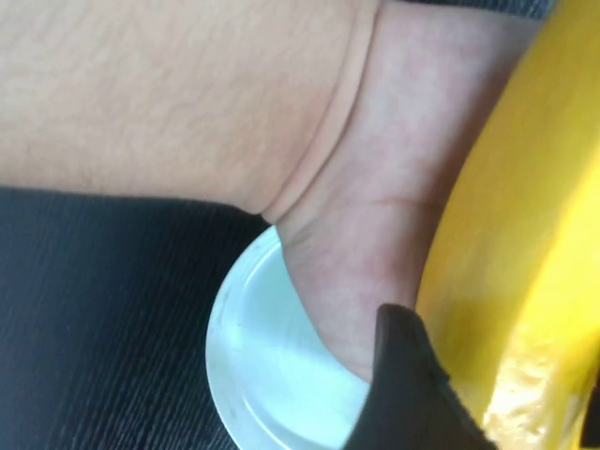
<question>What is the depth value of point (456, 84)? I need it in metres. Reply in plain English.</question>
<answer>The image puts point (456, 84) at a depth of 0.143 metres.</answer>
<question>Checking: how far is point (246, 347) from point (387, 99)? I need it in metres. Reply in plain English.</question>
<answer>The vector from point (246, 347) to point (387, 99) has a length of 0.211 metres.</answer>
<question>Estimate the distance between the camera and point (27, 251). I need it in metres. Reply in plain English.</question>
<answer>The distance between the lens and point (27, 251) is 0.335 metres.</answer>
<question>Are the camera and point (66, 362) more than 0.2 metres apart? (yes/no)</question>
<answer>yes</answer>
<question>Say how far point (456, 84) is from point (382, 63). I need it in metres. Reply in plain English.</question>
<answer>In the real scene, point (456, 84) and point (382, 63) are separated by 0.019 metres, point to point.</answer>
